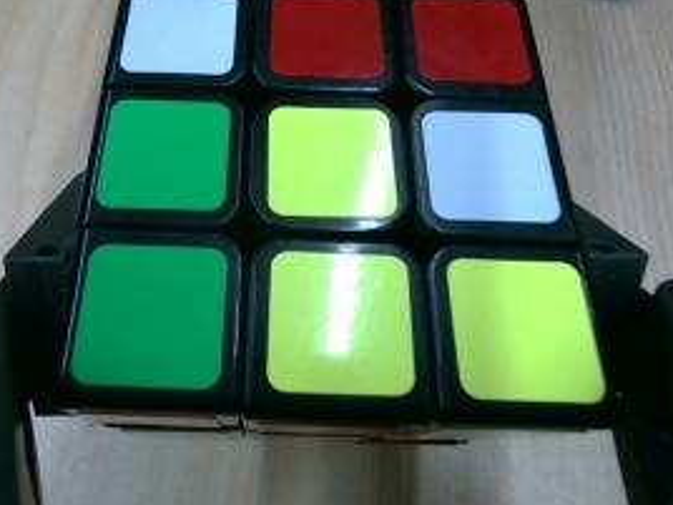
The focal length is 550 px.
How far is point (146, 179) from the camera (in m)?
0.078
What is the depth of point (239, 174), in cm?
7.8
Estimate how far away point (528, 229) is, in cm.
7.4
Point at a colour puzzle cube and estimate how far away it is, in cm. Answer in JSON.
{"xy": [327, 277], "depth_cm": 7.1}
